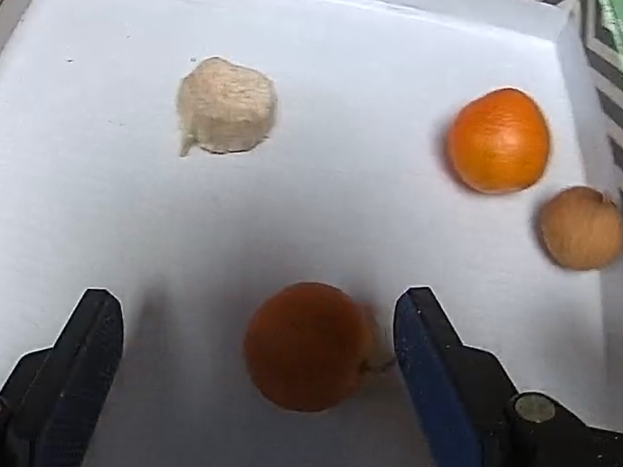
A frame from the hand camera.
Q1. A point further along the ray from the beige chunk at (226,103) past the orange at (497,144) lies on which side of the orange at (497,144), right or left?
A: right
B: left
A1. A

Q2. Should someone behind the camera, looking the same way, grab the orange at (497,144) with their right or left hand to avoid reaching across their body?
A: left
B: right
A2. B

